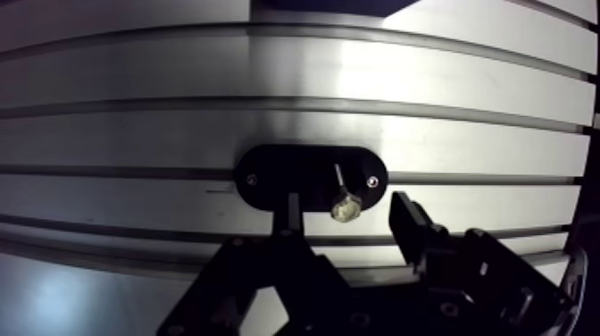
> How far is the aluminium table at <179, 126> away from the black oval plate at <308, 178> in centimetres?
The straight-line distance between the aluminium table at <179, 126> and the black oval plate at <308, 178> is 9.5 centimetres.
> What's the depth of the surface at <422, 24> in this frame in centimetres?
The range from the camera to the surface at <422, 24> is 20.9 centimetres.
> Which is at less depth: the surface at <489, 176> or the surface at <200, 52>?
Between the surface at <489, 176> and the surface at <200, 52>, the lens is nearest to the surface at <200, 52>.
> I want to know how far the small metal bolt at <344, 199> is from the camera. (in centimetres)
From the viewpoint of this photo, the small metal bolt at <344, 199> is 18.9 centimetres away.
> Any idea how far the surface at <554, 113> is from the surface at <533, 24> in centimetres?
The surface at <533, 24> lies at a distance from the surface at <554, 113> of about 7.7 centimetres.
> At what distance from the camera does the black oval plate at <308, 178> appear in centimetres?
The depth at the black oval plate at <308, 178> is 22.7 centimetres.
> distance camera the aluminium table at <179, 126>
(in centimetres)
Measured from the camera, the aluminium table at <179, 126> is 22.7 centimetres away.
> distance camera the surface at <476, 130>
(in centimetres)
Along the camera's viewing axis, the surface at <476, 130> is 23.0 centimetres out.
